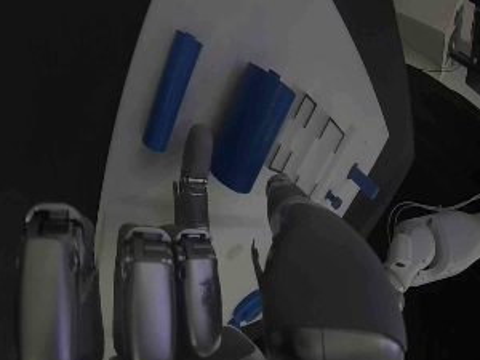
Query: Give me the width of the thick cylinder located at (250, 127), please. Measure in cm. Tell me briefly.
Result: The thick cylinder located at (250, 127) has a width of 3.3 centimeters.
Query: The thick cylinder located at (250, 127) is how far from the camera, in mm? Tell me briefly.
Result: Measured from the camera, the thick cylinder located at (250, 127) is 119 millimeters away.
